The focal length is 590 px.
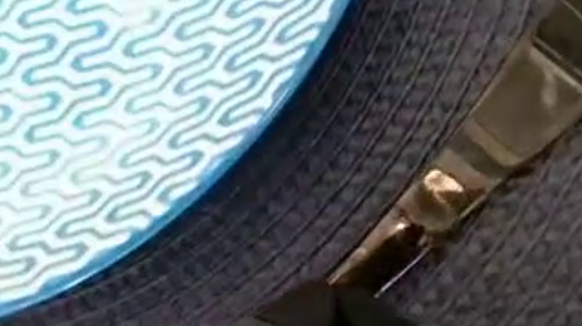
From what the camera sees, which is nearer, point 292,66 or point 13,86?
point 292,66

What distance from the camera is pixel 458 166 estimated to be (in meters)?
0.114

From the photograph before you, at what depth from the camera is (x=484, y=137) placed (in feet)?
0.374

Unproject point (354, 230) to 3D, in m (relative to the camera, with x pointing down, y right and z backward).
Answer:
(0.013, 0.012, -0.117)

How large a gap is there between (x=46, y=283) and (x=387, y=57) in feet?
0.261

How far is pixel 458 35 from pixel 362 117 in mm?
25

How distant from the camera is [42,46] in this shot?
13.4 centimetres

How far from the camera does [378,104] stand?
12.2cm

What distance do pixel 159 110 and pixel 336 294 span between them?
0.050 m

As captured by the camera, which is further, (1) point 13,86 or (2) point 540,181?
(1) point 13,86

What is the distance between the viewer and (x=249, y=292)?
0.392ft

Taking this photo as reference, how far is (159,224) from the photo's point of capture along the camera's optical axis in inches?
4.07

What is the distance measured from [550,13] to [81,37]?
9.6 centimetres

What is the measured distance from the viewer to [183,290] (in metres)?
0.122

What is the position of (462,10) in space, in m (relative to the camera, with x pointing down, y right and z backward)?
(-0.031, 0.034, -0.123)

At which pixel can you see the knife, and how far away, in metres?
[575,15], 0.114 metres

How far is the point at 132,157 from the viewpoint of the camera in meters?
0.115
